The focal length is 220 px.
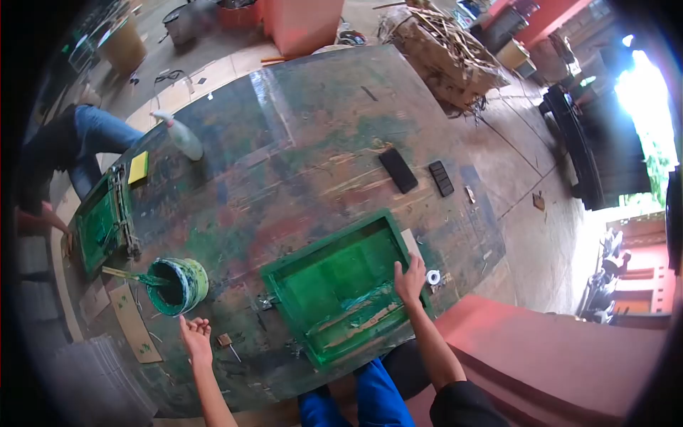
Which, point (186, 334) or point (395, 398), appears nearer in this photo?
point (186, 334)

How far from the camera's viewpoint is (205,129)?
63.2cm

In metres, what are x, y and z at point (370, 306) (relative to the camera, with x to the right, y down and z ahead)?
(0.066, 0.284, 0.678)

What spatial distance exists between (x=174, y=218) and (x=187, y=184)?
0.132 metres

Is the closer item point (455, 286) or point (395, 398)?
point (395, 398)

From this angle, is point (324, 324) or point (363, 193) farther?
point (363, 193)

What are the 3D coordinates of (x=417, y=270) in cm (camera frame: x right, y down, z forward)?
(19.1, 14.4, 59.2)

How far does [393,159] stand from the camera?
766mm

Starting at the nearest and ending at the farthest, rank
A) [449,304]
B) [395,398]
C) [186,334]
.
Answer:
1. [186,334]
2. [395,398]
3. [449,304]

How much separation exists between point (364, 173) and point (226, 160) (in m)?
0.489

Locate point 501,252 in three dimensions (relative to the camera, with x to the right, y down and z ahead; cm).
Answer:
(71.6, 15.2, 85.8)

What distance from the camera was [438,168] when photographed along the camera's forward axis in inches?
31.57

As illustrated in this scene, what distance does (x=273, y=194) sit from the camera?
672 millimetres

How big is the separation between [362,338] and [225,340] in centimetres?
47.4

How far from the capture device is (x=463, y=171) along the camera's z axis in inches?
33.11

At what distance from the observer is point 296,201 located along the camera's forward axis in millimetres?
682

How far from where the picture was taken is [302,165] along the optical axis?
0.707 m

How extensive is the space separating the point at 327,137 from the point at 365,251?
1.354ft

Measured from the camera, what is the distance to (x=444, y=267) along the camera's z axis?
77.2 centimetres

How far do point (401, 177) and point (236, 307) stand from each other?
28.43 inches

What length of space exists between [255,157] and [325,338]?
2.122 ft

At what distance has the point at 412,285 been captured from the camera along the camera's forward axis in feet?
1.841

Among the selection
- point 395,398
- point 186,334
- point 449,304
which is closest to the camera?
point 186,334
